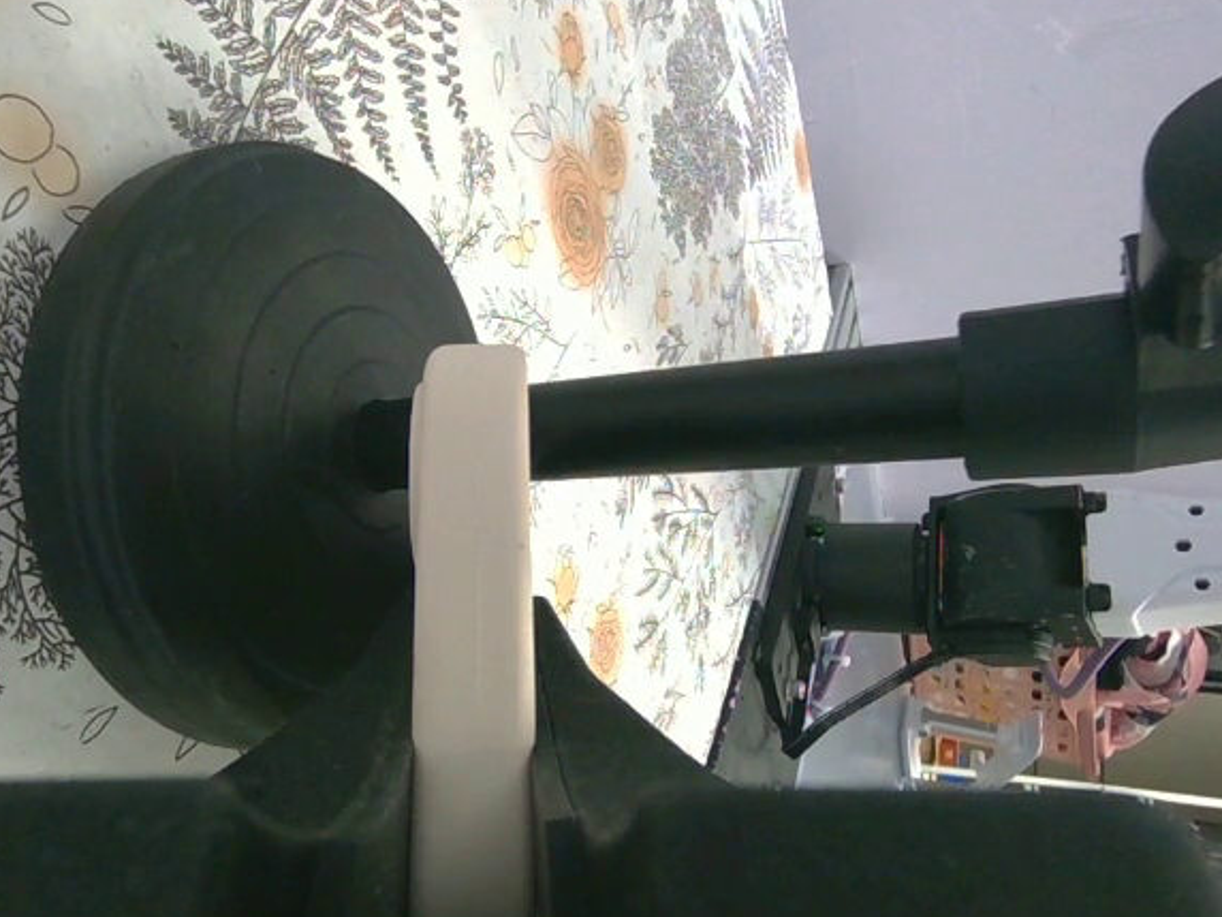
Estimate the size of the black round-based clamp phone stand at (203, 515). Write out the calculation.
Physical size ≈ 9.8 cm
Opposite edges: (150, 715), (302, 149)
Apparent size = sqrt((302 - 150)^2 + (715 - 149)^2) = 586 px
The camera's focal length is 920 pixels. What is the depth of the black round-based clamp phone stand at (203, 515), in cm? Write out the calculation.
Distance from the camera = focal length * physical size / apparent size = 920 * 9.8 / 586 = 15.4 cm
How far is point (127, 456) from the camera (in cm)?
13.0
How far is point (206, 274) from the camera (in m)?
0.141
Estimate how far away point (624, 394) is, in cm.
12.8
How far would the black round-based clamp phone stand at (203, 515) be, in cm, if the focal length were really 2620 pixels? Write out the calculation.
Distance from the camera = focal length * physical size / apparent size = 2620 * 9.8 / 586 = 43.8 cm
